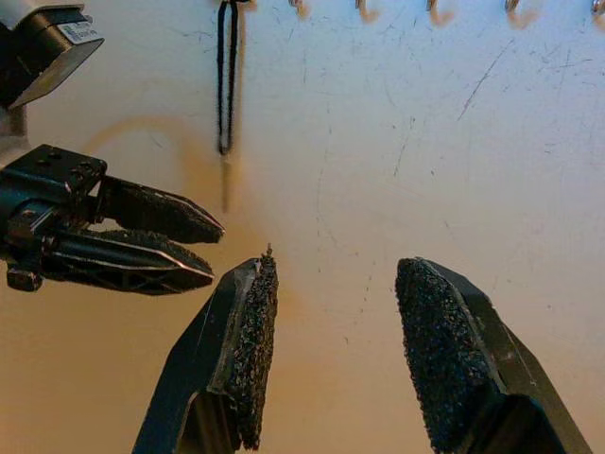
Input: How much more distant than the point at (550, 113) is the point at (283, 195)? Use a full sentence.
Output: The point at (283, 195) sits deeper in the scene than the point at (550, 113), by 2.4 inches.
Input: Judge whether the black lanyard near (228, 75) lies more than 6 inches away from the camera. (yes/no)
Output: Yes.
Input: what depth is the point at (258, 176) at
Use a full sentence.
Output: Looking through the camera, the point at (258, 176) is about 11.1 inches away.
